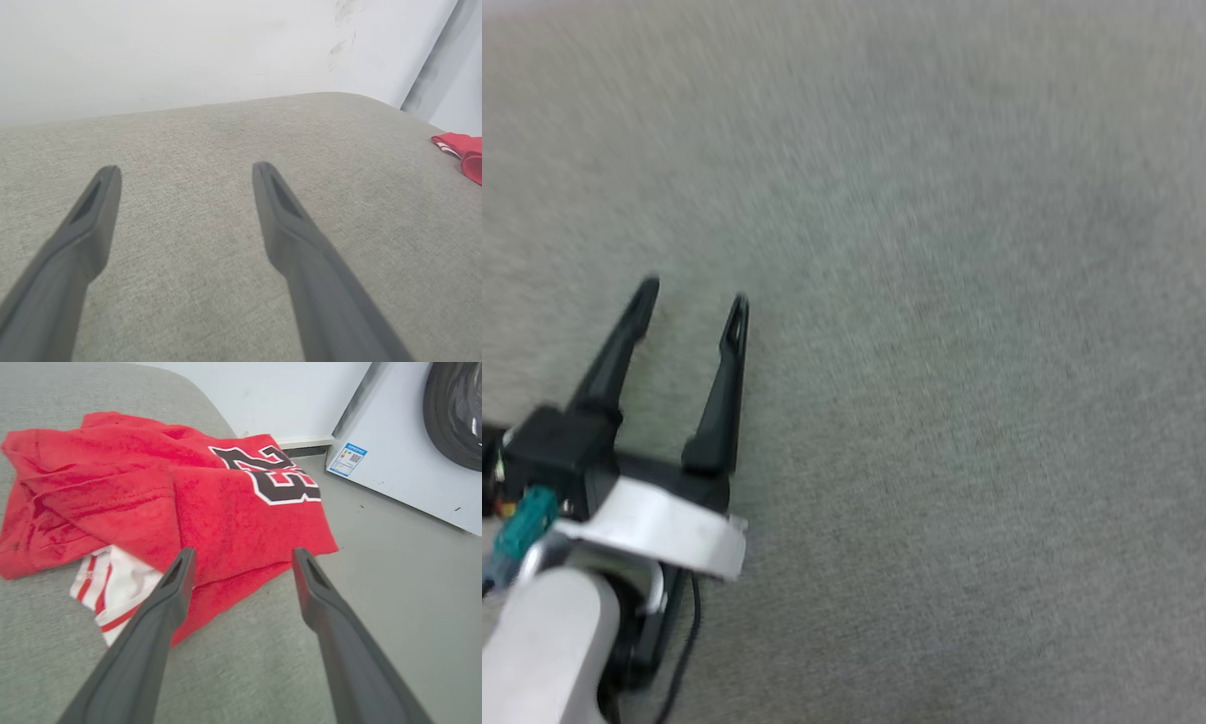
[request] I need to know which of point x=335, y=45 and the white wall near x=43, y=17 is farther from the camera.
[reply] Between point x=335, y=45 and the white wall near x=43, y=17, the more distant from the lens is point x=335, y=45.
[request] What distance separates point x=184, y=354 from the white wall near x=43, y=17? No need to be exact.
[reply] The real-world distance between point x=184, y=354 and the white wall near x=43, y=17 is approximately 40 centimeters.
[request] Point x=43, y=25 is how far from the camera? No need to be exact.
[reply] The estimated depth of point x=43, y=25 from the camera is 36 centimeters.
